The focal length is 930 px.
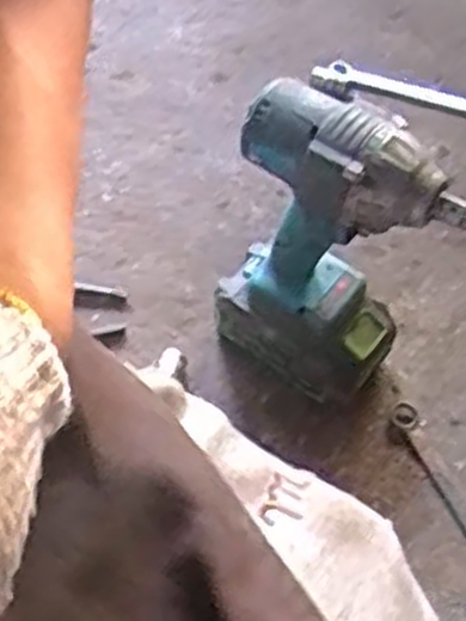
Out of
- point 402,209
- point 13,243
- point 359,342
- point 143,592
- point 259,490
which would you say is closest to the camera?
point 13,243

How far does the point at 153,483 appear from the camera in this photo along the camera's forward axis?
0.317 metres

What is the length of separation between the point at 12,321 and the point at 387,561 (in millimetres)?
202

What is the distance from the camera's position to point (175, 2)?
42.65 inches

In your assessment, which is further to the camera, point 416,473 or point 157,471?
point 416,473

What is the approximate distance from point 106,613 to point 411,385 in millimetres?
504

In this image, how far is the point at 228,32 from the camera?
3.331 ft

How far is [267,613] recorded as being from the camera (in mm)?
316

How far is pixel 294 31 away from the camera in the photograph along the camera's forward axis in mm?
1168

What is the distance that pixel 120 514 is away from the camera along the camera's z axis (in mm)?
312

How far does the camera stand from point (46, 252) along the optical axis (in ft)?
0.828

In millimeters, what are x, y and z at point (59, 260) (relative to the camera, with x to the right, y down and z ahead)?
(-47, -14, 253)

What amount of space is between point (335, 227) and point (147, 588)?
13.63 inches

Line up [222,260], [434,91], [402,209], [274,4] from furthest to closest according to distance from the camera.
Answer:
[274,4]
[434,91]
[222,260]
[402,209]

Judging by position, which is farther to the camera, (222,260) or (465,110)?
(465,110)

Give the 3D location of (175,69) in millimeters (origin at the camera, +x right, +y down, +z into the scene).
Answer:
(-63, -263, 1010)

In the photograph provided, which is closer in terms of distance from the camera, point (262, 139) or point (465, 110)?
point (262, 139)

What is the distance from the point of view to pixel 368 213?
0.546 meters

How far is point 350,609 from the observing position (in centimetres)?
33.9

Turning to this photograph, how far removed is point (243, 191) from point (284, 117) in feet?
1.116

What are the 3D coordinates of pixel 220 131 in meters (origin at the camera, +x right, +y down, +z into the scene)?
(-0.012, -0.177, 0.916)

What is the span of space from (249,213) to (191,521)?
0.589 metres

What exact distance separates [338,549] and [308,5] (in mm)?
910
